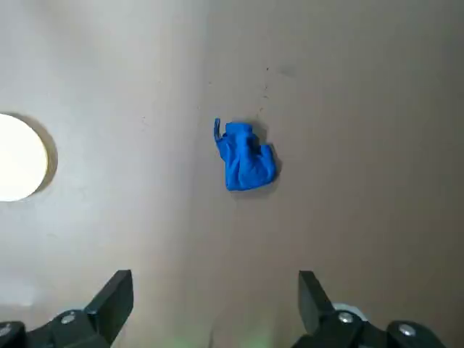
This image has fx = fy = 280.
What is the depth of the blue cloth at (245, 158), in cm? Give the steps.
Real size ≈ 13.7 cm
Edges: (237, 123), (253, 188)
Size in pixels = √((253 − 237)² + (188 − 123)²) = 67 px
Distance = focal length × real size / size in pixels = 280 × 13.7 / 67 = 57.3 cm
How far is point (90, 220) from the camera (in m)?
0.63
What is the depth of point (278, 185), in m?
0.61
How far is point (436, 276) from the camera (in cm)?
64.4
